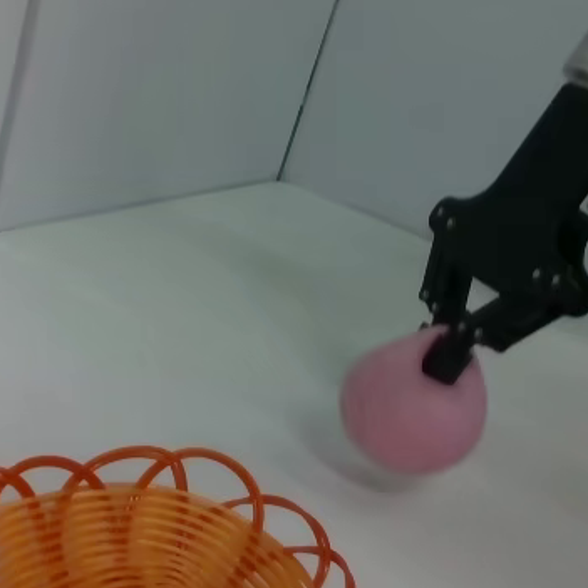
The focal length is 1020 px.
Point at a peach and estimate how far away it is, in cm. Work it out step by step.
Pixel: (404, 411)
Edge pixels: (345, 432), (485, 380)
Span in pixels = √((485 - 345)² + (432 - 380)²) = 149 px
True span ≈ 6.7 cm
Depth = focal length × true span / span in pixels = 1020 × 6.7 / 149 = 45.9 cm
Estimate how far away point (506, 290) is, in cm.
42.4
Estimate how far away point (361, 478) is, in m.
0.48
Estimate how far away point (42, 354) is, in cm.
50.6
